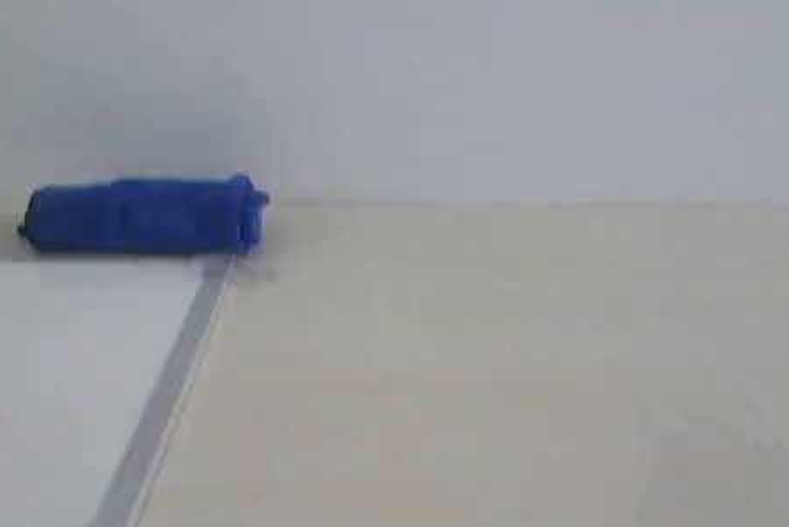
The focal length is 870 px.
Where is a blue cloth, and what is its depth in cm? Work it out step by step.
Pixel: (127, 215)
Edges: (25, 215), (261, 215)
Size in pixels = 261 − 25 = 236 px
Actual size ≈ 15.4 cm
Distance from the camera = focal length × actual size ÷ size in pixels = 870 × 15.4 ÷ 236 = 56.8 cm
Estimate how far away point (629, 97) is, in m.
0.609
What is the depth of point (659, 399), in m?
0.461
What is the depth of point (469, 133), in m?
0.630
